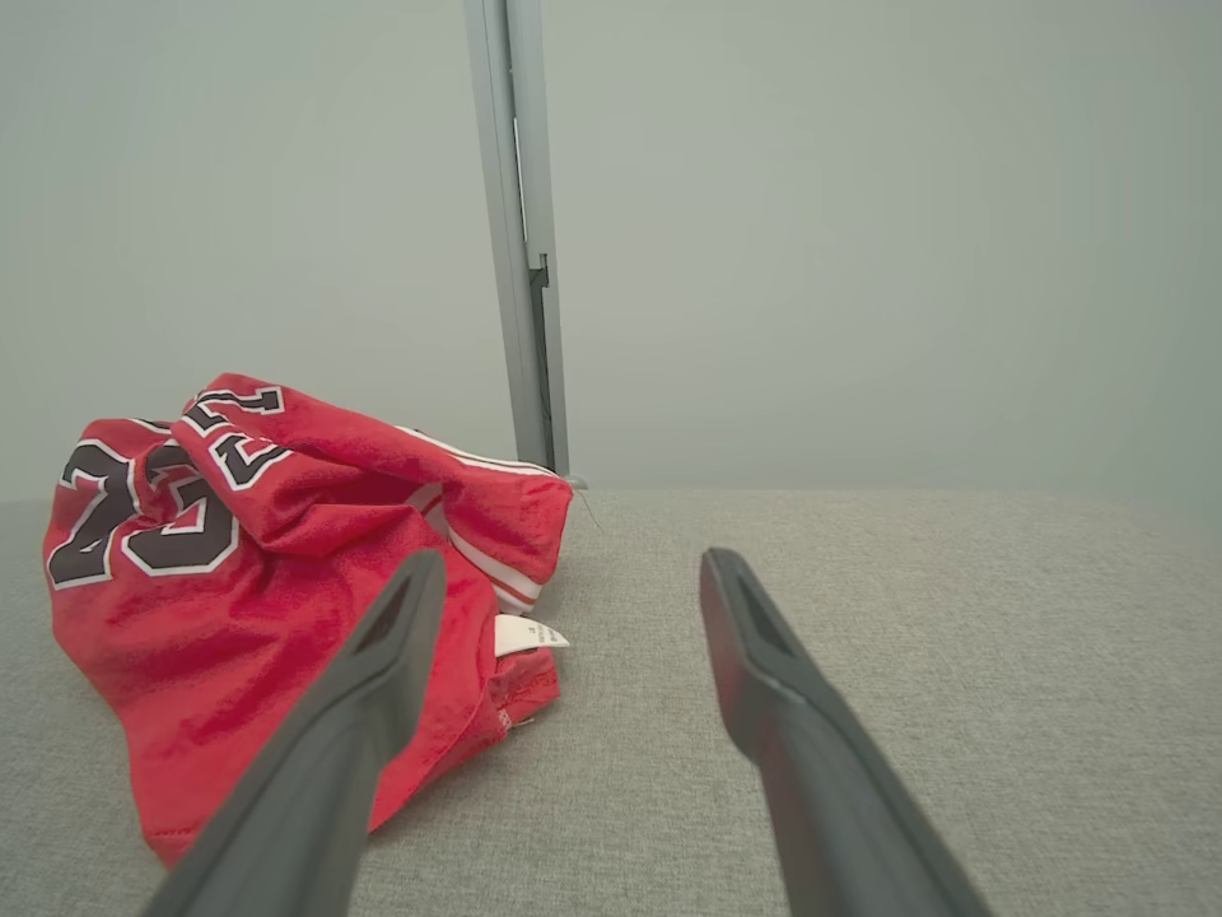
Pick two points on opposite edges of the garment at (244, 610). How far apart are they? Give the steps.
Actual size ~ 20.9 cm
Edges: (60, 644), (556, 555)
Size in pixels = sqrt((556 - 60)**2 + (644 - 555)**2) = 504 px
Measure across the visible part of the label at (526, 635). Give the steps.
Actual size ~ 2.7 cm
Edges: (495, 635), (560, 635)
Size in pixels = 560 - 495 = 65 px
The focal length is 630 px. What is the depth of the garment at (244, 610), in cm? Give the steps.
Distance from the camera = focal length * actual size / size in pixels = 630 * 20.9 / 504 = 26.1 cm
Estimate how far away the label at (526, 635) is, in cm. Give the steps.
Distance from the camera = focal length * actual size / size in pixels = 630 * 2.7 / 65 = 26.2 cm
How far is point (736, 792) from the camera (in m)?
0.211
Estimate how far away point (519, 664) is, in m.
0.236
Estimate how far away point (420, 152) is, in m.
0.660
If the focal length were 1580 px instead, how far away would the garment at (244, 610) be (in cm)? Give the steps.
Distance from the camera = focal length * actual size / size in pixels = 1580 * 20.9 / 504 = 65.5 cm
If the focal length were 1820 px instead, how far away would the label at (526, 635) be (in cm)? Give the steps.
Distance from the camera = focal length * actual size / size in pixels = 1820 * 2.7 / 65 = 75.6 cm
